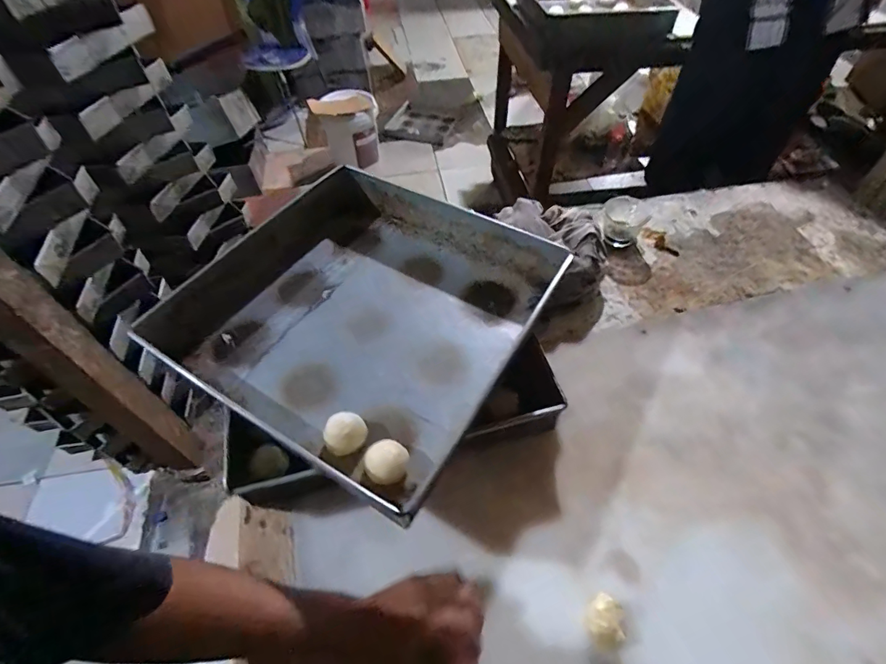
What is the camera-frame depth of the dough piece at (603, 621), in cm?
46.7
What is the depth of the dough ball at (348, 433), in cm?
52.3
